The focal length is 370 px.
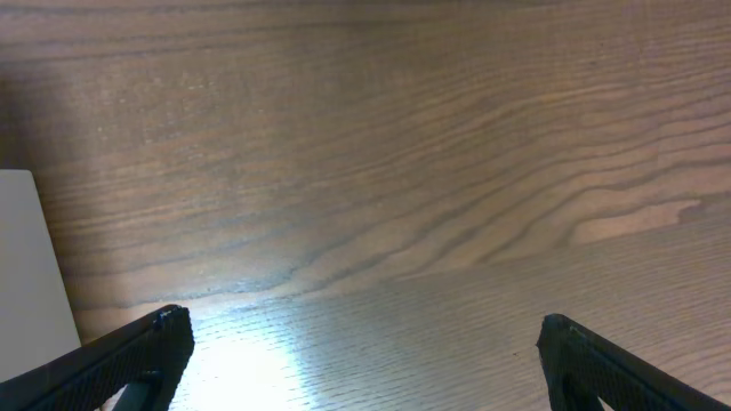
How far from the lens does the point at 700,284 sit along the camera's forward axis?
1.040 ft

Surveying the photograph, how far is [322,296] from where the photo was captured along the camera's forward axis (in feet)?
0.921

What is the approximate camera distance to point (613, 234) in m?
0.305

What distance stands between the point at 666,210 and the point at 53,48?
0.481m

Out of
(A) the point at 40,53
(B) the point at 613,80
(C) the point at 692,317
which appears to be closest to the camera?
(A) the point at 40,53

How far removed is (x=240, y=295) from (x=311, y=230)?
71mm

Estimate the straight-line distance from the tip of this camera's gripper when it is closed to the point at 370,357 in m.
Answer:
0.212

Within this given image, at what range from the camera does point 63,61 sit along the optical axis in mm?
249

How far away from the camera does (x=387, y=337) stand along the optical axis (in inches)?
11.37

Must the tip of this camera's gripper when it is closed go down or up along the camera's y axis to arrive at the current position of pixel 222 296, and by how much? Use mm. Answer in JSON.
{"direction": "down", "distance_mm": 33}

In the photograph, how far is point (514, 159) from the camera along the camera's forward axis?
290 mm

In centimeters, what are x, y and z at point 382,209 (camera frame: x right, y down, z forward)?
(1.5, 0.4, 28.1)

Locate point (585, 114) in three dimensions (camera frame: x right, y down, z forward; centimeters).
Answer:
(17.8, -7.1, 29.4)

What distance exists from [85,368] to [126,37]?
0.261 metres

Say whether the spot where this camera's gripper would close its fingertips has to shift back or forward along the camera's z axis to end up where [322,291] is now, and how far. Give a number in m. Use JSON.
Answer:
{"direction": "forward", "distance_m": 0.186}

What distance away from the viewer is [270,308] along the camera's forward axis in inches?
10.90

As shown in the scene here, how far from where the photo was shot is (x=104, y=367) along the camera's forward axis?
6.7 centimetres

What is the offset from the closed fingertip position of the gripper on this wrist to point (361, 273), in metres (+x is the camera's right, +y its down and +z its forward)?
(0.000, 0.018, 0.188)

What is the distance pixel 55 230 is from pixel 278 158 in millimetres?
162

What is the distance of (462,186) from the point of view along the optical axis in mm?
287

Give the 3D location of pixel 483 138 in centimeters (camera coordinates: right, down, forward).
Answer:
(9.4, -5.0, 28.6)

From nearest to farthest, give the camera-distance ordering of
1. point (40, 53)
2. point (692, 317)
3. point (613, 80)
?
point (40, 53), point (613, 80), point (692, 317)

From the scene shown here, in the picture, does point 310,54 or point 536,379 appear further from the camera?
point 536,379

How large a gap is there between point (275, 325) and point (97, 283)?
0.129m

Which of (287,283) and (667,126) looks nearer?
(287,283)

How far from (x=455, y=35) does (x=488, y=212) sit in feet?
0.450
